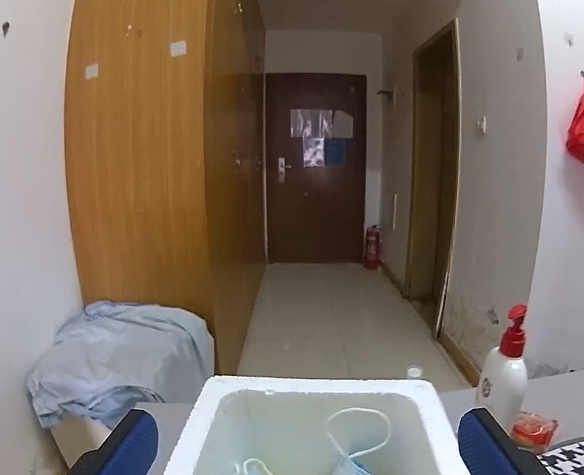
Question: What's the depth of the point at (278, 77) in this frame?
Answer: about 357 cm

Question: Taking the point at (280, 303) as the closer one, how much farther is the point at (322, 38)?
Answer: about 67 cm

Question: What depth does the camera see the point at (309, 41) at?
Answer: about 350 cm

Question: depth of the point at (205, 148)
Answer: about 129 cm

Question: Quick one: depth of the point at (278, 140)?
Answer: about 369 cm

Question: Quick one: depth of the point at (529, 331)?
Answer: about 126 cm

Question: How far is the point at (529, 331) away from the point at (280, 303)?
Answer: about 191 cm

